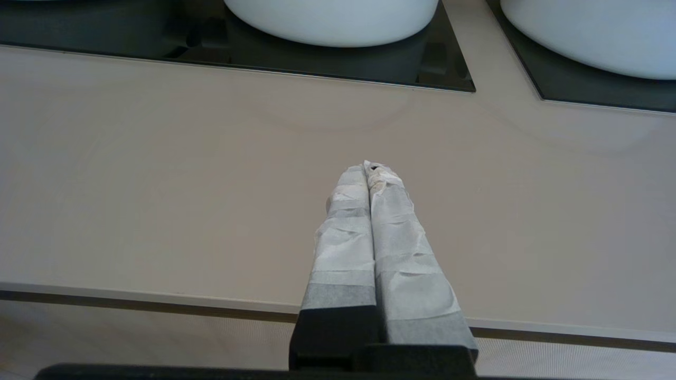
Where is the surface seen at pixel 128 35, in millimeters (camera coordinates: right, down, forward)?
(-293, -216, 465)

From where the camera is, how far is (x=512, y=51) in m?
0.50

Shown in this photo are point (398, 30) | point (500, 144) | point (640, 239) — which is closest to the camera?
point (640, 239)

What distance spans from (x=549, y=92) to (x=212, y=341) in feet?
1.55

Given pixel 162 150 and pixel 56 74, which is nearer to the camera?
pixel 162 150

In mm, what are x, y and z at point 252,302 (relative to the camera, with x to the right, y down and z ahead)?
(-63, 80, 244)

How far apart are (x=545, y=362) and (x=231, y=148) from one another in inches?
13.10

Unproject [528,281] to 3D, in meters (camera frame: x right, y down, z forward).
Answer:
(0.149, 0.071, 0.266)

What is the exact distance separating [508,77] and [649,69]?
0.19 m

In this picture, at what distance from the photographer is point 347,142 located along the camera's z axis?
355 millimetres

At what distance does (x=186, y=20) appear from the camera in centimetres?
49.7

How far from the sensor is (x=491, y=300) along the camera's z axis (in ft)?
0.83

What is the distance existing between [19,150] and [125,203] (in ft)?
0.45

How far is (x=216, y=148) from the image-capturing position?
33.9cm

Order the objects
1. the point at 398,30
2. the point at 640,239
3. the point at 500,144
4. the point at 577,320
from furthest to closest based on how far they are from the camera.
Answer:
1. the point at 398,30
2. the point at 500,144
3. the point at 640,239
4. the point at 577,320

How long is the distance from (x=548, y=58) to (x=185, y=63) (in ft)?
1.64

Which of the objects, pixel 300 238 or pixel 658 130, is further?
pixel 658 130

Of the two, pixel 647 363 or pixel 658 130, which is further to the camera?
pixel 658 130

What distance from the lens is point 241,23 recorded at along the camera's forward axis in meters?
0.50

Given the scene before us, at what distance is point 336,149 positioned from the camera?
0.35m

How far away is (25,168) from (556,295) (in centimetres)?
47.0

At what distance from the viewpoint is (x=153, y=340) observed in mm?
266

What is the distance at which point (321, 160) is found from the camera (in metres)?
0.34
